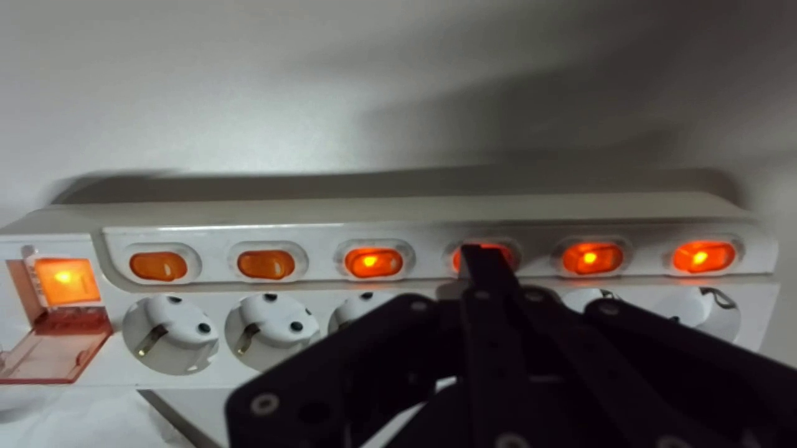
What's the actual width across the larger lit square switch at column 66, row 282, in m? Looks like 0.023 m.
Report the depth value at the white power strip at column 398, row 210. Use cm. It's 18.3 cm away.
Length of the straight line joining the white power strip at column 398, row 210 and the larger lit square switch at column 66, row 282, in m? 0.136 m or so.
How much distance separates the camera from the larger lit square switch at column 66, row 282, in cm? It's roughly 18.3 cm from the lens.
